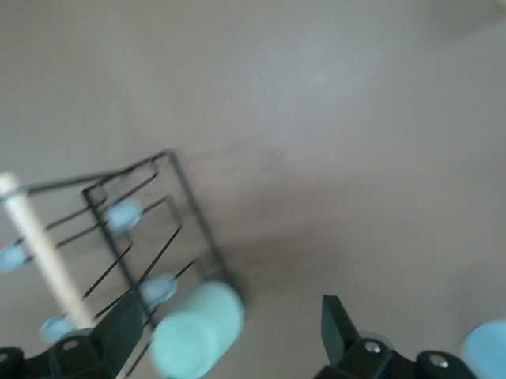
In this image, would the rack at (158, 228) be right or left of the light blue cup at (485, 350)?
(A) left
(B) right
Answer: A
Consider the mint cup at (198, 327). Is the light blue cup at (485, 350) to its right or its left in the image?
(A) right
(B) left
Answer: A
If the gripper picked up the mint cup at (198, 327), would it bring it closer to the camera or farther from the camera to place it at the rack at (158, 228)?
(A) closer
(B) farther
Answer: B
To get to the light blue cup at (485, 350), what vertical direction in the photo does the rack at (158, 228) need to move in?
(A) down
(B) up
Answer: A
